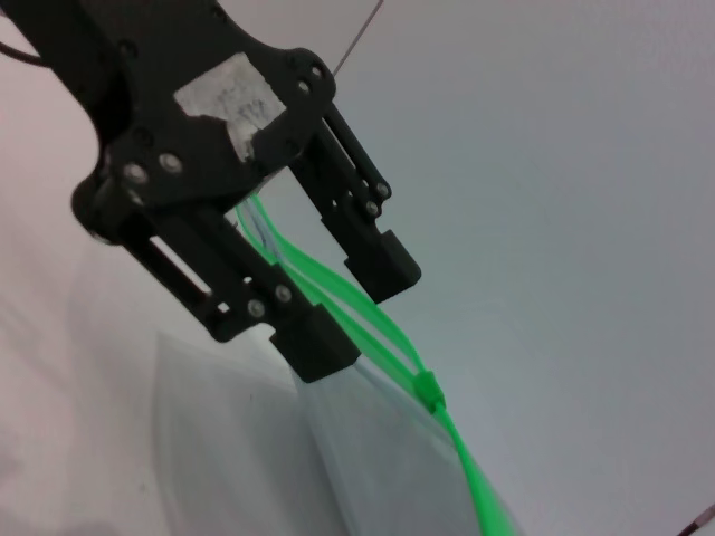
- what depth is the surface at (403,111) at
- about 545 mm
- depth from camera for the surface at (348,80)
- about 587 mm
- Any idea how far the surface at (403,111) is from the surface at (517,402)?
- about 244 mm
- Can you tell how far the surface at (473,414) is from the camera?
- about 487 mm
- is the camera less than 1000 mm away from the surface at (517,402)
- yes
